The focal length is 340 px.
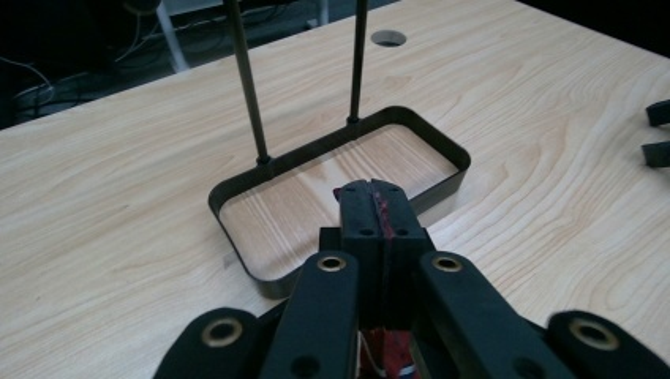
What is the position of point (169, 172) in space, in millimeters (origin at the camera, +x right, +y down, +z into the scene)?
(-152, -16, 313)

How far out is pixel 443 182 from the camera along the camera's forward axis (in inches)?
10.35

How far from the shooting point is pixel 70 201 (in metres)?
0.292

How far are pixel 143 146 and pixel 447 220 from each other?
0.294 meters

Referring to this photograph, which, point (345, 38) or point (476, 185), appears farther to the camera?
point (345, 38)

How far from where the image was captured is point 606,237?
0.265 m

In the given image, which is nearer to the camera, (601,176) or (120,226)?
(120,226)

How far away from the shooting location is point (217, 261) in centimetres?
25.6

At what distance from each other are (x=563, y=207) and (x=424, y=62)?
9.50 inches

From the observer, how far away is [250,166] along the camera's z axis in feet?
1.042

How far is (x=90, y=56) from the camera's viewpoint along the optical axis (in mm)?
1302

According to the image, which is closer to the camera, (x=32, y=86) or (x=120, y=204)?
(x=120, y=204)

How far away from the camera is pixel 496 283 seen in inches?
9.53

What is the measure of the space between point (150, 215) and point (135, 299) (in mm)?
73

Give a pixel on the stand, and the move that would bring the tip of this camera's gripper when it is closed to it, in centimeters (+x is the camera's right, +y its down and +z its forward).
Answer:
(443, 150), offset (8.7, -4.3, 19.5)

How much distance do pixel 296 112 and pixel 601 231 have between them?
0.294 m

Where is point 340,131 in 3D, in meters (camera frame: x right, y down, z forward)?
(0.005, -0.052, 0.307)

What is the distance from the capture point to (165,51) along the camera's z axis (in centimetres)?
168.8
